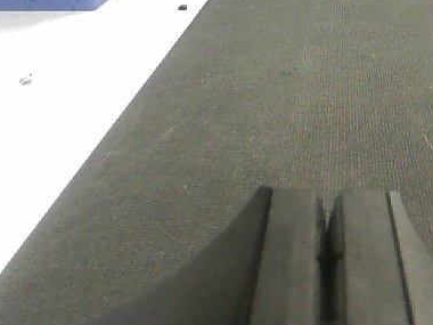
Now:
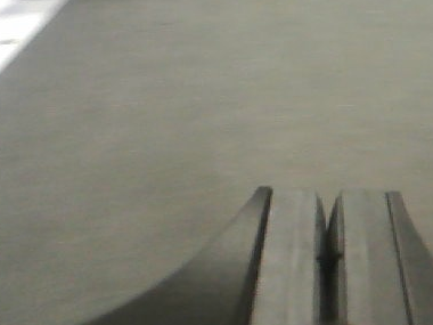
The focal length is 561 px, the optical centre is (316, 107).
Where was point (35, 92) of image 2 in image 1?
[218, 57]
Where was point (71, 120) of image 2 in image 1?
[258, 85]
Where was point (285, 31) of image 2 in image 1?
out of view
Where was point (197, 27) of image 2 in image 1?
[361, 5]
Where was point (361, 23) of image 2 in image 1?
out of view
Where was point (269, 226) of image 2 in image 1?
on the gripper
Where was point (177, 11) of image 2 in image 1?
out of view
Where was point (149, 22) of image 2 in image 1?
out of view
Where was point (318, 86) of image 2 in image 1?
out of view
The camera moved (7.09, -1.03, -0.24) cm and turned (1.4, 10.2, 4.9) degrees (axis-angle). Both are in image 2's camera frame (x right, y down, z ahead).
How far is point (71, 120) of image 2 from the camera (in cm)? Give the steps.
In image 1: (258, 85)
Lens distortion: small
Without the rotation = (258, 85) rotated by (-1.4, -10.2, -4.9) degrees = (153, 108)
Shift in x = 153 - 71 = 82 px
Pixels from centre = 153 - 316 = -163 px
Depth = (focal length * move right - pixels from centre * move ahead) / shift = (561 * 7.09 - (-163) * (-0.24)) / 82 = (3977.49 - 39.12) / 82 = 3938.37 / 82 = 48.0 cm
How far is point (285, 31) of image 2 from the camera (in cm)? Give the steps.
In image 1: out of view, so can't triangulate
Depth by eye ≈ 69.0 cm
